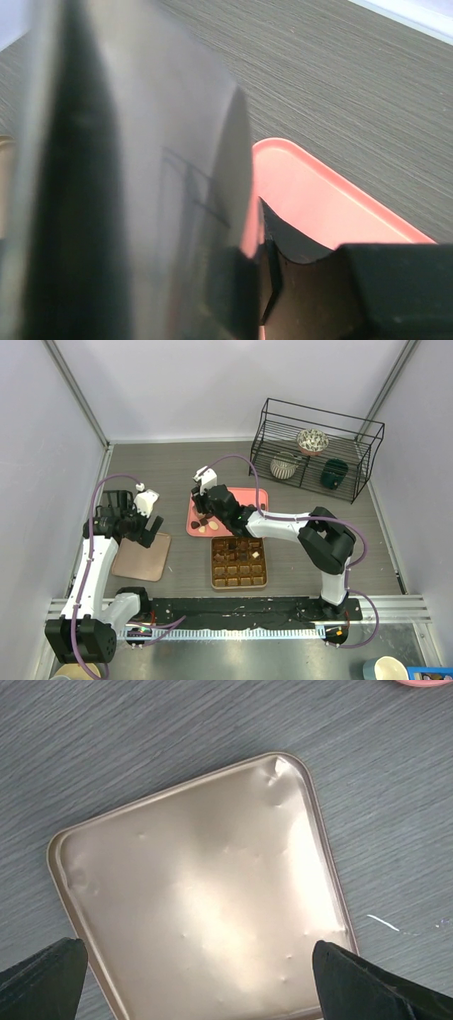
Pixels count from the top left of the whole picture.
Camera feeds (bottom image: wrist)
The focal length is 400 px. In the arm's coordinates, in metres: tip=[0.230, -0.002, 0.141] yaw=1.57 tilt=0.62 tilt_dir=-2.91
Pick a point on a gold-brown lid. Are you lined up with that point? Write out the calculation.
Gold-brown lid: at (196, 907)
Where the gripper would land, going straight down: (230, 874)
Error right in the image ≈ -0.024 m
Error up in the image ≈ -0.024 m
Image right, in the arm's axes = (cos(yaw), sin(yaw)) = (cos(1.57), sin(1.57)) = (0.001, 1.000)
Image up, in the arm's axes = (-sin(yaw), cos(yaw)) = (-1.000, 0.001)
Move = error right × image right + error up × image up = -0.024 × (0.001, 1.000) + (-0.024) × (-1.000, 0.001) = (0.024, -0.024) m
Target = tip + move = (0.230, -0.002) + (0.024, -0.024) = (0.254, -0.026) m
Length of the move = √(0.024² + (-0.024)²) = 0.034 m
Lined up (within 0.02 m)? 0.034 ≥ 0.02, so no
